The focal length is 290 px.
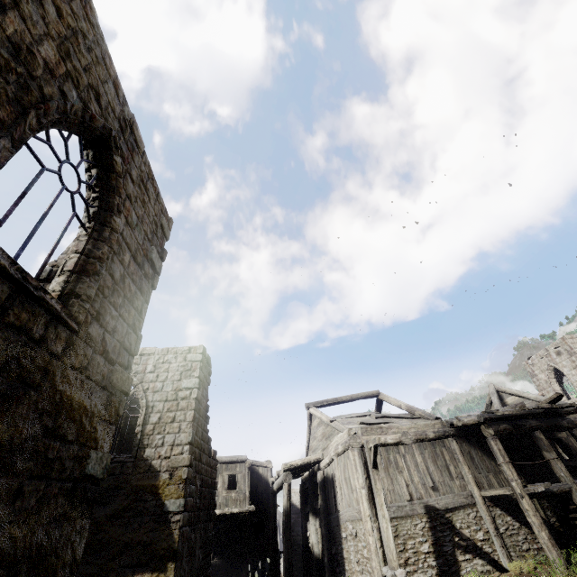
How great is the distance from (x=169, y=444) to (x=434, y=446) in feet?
37.7

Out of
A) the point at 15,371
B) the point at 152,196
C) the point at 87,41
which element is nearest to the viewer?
the point at 15,371

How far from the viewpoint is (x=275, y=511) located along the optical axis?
17.9 meters

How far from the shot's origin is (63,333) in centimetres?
377

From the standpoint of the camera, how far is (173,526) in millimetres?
9594

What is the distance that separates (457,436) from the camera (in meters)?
13.6

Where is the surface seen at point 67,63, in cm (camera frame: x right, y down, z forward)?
(-305, -310, 397)

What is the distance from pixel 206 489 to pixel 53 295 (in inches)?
513

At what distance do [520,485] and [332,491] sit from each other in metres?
7.77

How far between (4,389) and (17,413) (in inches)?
13.2

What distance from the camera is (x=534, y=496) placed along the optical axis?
10359mm

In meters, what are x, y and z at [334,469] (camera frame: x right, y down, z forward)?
(2.25, 8.93, 14.26)

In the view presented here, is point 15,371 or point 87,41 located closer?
point 15,371

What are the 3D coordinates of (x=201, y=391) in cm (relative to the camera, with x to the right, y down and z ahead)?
(-390, 463, 1294)

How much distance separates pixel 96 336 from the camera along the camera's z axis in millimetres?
4477

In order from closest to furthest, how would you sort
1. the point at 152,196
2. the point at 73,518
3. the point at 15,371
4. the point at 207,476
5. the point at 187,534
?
1. the point at 15,371
2. the point at 73,518
3. the point at 152,196
4. the point at 187,534
5. the point at 207,476

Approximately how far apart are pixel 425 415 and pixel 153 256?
14.9 m

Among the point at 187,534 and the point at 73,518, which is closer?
the point at 73,518

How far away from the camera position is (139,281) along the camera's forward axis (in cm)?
604

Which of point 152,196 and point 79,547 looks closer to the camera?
point 79,547

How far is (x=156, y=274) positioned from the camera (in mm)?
6867

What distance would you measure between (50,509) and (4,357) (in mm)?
2045

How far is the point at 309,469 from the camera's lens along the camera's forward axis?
57.6 ft
